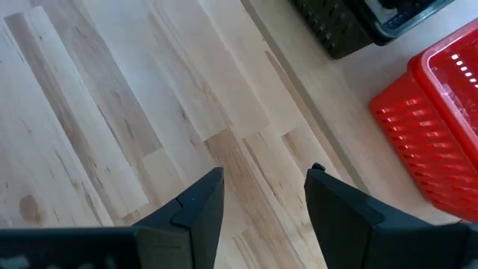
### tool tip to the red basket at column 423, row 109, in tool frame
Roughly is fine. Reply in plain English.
Should be 3 inches to the right, 1 inch up and 1 inch forward.

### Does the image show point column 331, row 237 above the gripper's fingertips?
No.

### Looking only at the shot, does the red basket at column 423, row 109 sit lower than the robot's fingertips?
No.

